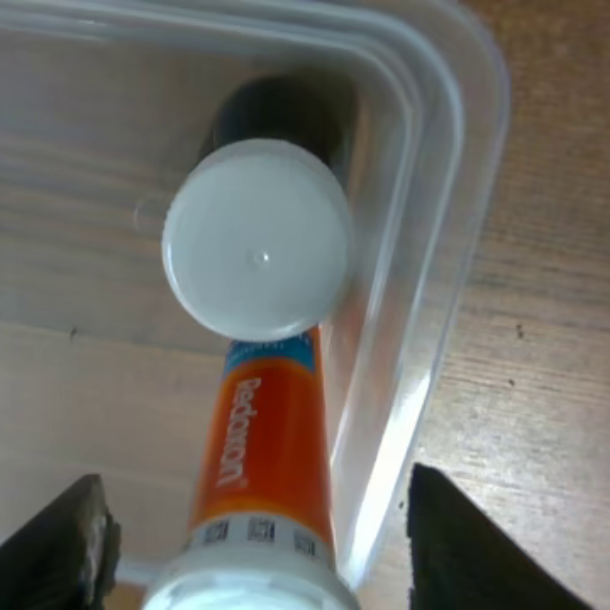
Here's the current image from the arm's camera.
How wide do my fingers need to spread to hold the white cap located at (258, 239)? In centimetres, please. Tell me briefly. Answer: Looks like 2.8 cm.
